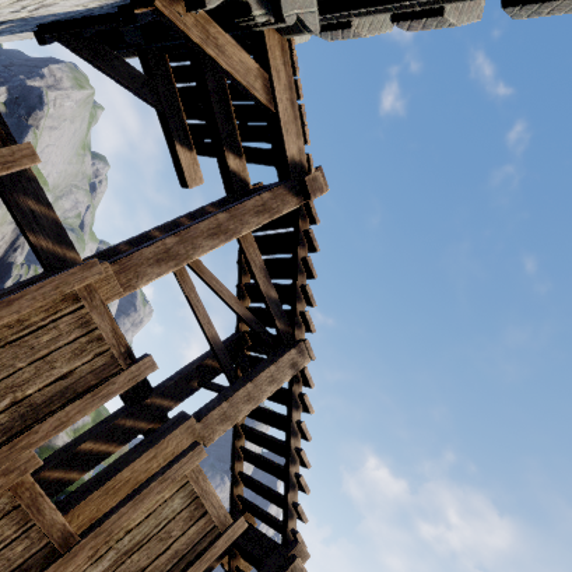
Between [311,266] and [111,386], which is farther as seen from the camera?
[311,266]

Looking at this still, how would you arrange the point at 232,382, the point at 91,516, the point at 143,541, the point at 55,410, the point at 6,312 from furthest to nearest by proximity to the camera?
the point at 232,382 > the point at 91,516 > the point at 143,541 > the point at 55,410 > the point at 6,312

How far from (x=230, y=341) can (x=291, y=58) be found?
4.06m

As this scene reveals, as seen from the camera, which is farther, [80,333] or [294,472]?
[294,472]

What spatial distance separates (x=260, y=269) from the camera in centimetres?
592

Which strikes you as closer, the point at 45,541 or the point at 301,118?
the point at 45,541

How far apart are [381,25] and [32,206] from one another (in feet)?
33.6

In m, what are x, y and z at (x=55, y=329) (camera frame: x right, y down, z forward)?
(-1.78, 0.36, 3.69)

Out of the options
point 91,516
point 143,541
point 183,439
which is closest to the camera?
point 143,541

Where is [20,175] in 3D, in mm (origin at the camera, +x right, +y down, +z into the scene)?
(-2889, -1192, 5346)

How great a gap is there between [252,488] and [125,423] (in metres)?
2.38

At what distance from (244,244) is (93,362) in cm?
248

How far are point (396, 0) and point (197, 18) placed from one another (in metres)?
5.77

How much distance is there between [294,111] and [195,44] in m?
1.44

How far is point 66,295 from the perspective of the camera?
147 inches

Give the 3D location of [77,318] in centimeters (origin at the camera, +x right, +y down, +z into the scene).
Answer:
(-165, 28, 379)

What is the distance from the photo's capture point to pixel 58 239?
5624 millimetres

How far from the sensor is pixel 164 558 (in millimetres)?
4241

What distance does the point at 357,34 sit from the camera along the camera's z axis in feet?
37.9

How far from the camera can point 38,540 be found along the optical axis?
11.9 feet

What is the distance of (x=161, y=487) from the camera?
418cm

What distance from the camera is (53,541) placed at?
3.67 meters

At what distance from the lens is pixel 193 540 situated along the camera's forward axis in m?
4.42
